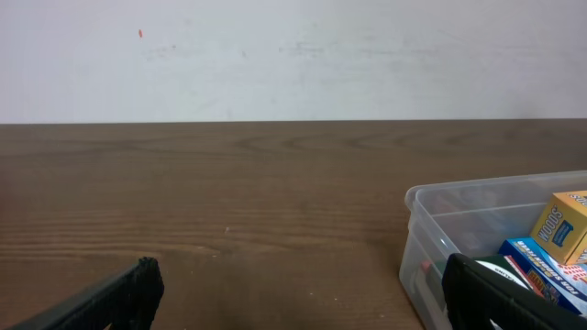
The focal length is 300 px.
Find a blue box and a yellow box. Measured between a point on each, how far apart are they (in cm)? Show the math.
Blue box: pixel (559, 280), depth ~ 26.1 cm
Yellow box: pixel (559, 230), depth ~ 27.6 cm
Offset across the image ~ 4.3 cm
Depth offset = 27.6 - 26.1 = 1.5 cm
Total distance = sqrt(offset across the image**2 + depth offset**2) = sqrt(4.3**2 + 1.5**2) = 4.6 cm
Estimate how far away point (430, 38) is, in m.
0.556
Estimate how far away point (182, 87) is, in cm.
55.9
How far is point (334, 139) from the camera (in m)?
0.551
